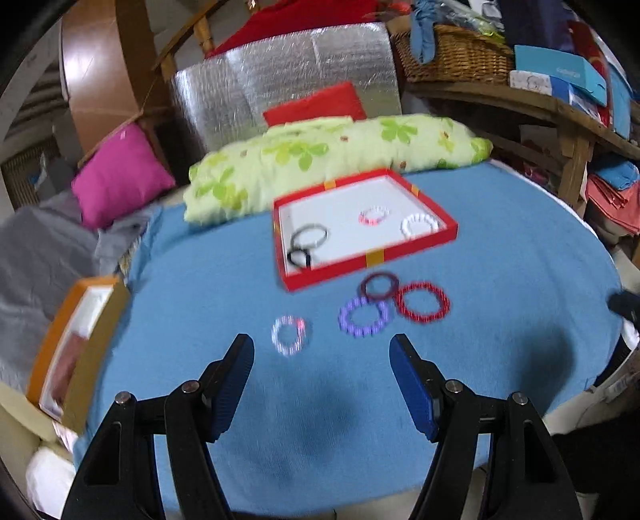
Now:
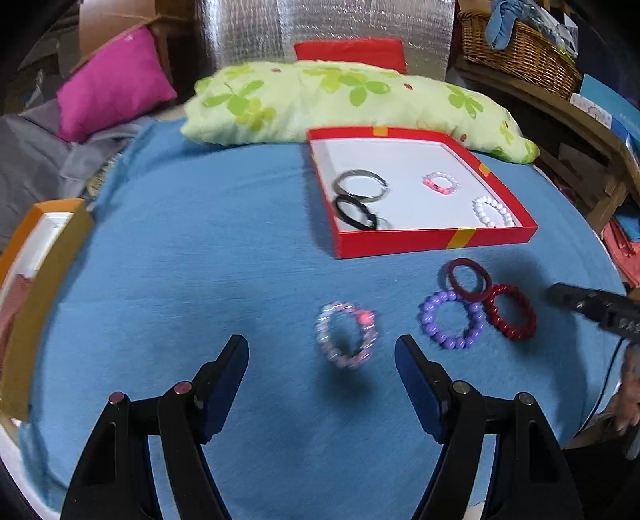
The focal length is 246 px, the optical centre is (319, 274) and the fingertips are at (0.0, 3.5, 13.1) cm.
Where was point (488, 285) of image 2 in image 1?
[395, 286]
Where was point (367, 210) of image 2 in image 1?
[309, 255]
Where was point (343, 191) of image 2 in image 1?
[296, 244]
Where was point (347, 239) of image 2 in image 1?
[288, 278]
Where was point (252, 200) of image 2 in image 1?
[238, 263]
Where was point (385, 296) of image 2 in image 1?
[316, 309]
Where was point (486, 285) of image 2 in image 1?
[395, 286]
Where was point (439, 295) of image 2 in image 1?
[353, 301]
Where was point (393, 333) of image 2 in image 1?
[319, 331]
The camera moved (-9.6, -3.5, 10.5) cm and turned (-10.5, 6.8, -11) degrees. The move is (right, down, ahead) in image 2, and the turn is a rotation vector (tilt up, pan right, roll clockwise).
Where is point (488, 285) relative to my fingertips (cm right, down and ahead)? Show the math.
Match in image 1: (395, 286)
Lens distortion: too large to triangulate
Depth ~ 18.7 cm
Right of the camera ~ 15.4 cm
Down from the camera ~ 1.0 cm
From the fingertips = (right, down, depth) - fingertips = (15.4, 1.0, 18.7) - (0.0, 3.5, 13.1) = (15.4, -2.5, 5.6) cm
Would the fingertips close on that exact spot? no
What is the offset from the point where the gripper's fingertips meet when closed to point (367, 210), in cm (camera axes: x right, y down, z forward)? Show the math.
Match in image 1: (309, 255)
Lens distortion: small
Without the rotation = (309, 255) rotated by (10.5, -6.8, 11) degrees = (287, 204)
Shift in x = 287 - 367 = -80 px
Pixels from centre = 287 - 319 = -32 px
Depth = (focal length * move right - pixels from centre * move ahead) / shift = (246 * (-9.6) - (-32) * 10.5) / (-80) = (-2361.6 - (-336)) / (-80) = -2025.6 / (-80) = 25.3 cm
Right of the camera ~ 5.0 cm
Down from the camera ~ -6.8 cm
From the fingertips = (right, down, depth) - fingertips = (5.0, -6.8, 25.3) - (0.0, 3.5, 13.1) = (5.0, -10.3, 12.2) cm
Would the fingertips close on that exact spot? no
